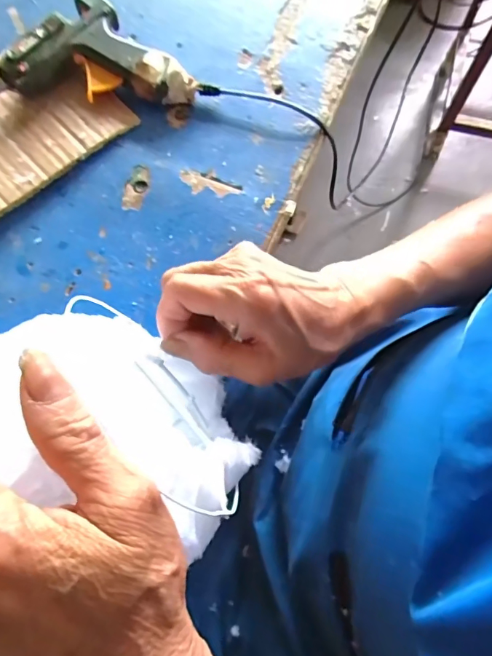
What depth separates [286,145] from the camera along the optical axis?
37.4 cm

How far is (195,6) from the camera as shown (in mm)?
431

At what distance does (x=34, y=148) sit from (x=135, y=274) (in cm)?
14.0

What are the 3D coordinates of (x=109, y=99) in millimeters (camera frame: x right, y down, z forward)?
(-115, -190, 378)

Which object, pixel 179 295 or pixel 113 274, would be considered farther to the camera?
pixel 113 274

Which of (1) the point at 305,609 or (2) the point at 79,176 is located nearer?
(1) the point at 305,609

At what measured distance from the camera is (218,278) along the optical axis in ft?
0.71

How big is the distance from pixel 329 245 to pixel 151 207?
2.789ft

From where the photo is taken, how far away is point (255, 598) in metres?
0.36

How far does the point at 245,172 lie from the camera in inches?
14.31

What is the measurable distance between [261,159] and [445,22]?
1308 mm

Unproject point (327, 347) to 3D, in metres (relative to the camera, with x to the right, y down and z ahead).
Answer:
(0.044, 0.011, 0.234)

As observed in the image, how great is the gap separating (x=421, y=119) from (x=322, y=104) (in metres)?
0.98

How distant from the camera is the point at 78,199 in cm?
35.3

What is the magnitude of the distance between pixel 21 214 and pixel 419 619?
0.37m

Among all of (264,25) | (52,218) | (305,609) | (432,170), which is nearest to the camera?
(305,609)

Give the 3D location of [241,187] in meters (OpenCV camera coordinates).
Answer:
(-0.004, -0.112, 0.359)

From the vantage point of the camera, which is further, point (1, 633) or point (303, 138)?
point (303, 138)

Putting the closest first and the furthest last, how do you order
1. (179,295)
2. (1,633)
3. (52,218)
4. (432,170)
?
(1,633)
(179,295)
(52,218)
(432,170)

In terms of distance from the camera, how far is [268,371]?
233 mm

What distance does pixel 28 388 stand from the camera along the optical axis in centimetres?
13.5

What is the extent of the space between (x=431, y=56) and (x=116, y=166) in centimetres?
125.3

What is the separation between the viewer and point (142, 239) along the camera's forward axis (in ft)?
1.12
